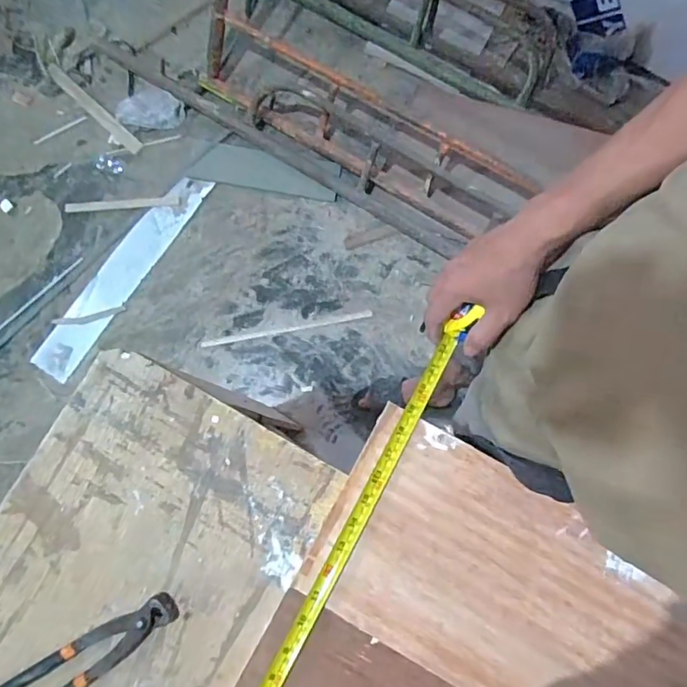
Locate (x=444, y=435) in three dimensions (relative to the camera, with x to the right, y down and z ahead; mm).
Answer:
(104, 95, 535)

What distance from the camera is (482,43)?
1.585m

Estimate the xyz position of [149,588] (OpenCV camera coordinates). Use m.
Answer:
(-0.195, 0.247, 0.525)

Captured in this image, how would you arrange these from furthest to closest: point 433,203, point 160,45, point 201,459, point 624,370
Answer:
point 160,45, point 433,203, point 201,459, point 624,370

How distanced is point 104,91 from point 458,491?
1657 millimetres

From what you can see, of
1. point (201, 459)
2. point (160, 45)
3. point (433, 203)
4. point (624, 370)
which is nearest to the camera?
point (624, 370)

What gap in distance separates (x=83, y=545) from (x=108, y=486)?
0.062 meters

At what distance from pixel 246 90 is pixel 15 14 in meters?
0.861

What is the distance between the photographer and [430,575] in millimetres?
508

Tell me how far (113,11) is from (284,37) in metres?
0.624

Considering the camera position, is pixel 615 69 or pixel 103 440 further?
pixel 615 69

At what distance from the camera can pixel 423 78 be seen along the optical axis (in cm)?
156.3

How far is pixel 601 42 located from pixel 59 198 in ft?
5.440

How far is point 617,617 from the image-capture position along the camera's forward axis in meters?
0.496

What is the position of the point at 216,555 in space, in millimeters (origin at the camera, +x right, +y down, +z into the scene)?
(-129, 217, 532)

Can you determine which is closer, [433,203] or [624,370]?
[624,370]

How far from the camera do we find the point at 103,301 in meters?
1.437

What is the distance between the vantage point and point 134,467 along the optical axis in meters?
0.549

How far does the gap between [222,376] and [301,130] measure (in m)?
0.752

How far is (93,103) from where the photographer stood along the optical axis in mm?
1602

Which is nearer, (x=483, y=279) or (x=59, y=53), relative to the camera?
(x=483, y=279)

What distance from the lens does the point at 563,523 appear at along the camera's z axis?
20.22 inches

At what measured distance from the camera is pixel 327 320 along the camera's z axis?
1435 mm
